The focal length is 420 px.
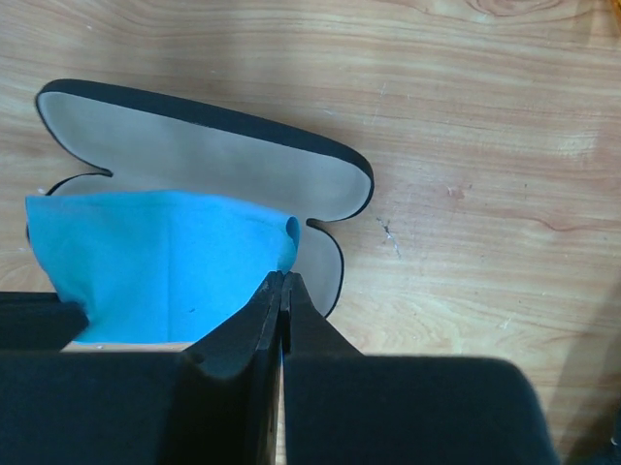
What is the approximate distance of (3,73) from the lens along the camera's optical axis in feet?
0.732

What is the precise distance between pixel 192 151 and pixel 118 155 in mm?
40

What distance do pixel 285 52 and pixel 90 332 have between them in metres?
0.162

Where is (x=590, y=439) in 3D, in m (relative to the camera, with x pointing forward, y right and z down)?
(0.263, 0.175, 0.130)

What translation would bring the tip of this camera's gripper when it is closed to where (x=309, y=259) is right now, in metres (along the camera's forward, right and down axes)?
(0.086, 0.008, -0.004)

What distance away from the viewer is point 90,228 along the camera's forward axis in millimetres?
160

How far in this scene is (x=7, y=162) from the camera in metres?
0.235

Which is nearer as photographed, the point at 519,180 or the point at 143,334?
the point at 143,334

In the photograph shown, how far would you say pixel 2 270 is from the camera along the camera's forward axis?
0.252m

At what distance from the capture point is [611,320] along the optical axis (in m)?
0.244

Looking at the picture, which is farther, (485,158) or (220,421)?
(485,158)

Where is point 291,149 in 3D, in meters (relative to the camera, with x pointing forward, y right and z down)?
(0.210, -0.010, -0.042)

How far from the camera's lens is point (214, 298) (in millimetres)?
165

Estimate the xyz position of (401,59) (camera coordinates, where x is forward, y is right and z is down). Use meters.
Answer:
(0.214, 0.047, -0.089)

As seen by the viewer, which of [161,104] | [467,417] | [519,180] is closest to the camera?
[467,417]

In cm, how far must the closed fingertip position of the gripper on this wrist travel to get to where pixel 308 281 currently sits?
8.9

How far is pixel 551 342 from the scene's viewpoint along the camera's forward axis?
0.248 meters

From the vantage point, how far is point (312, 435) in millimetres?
30

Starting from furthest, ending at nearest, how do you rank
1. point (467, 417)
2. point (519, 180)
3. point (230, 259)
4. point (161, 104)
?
point (519, 180)
point (161, 104)
point (230, 259)
point (467, 417)

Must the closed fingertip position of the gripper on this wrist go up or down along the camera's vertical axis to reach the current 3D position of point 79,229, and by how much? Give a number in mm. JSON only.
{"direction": "up", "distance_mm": 20}

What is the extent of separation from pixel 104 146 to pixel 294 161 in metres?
0.100

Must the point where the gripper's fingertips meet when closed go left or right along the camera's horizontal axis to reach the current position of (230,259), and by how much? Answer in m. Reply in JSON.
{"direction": "left", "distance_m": 0.021}

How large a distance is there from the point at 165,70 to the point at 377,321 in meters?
0.185

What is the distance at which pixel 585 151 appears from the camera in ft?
0.727

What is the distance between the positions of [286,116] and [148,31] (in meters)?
0.085

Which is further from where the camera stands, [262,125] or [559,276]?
[559,276]

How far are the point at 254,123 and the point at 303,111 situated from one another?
0.089ft
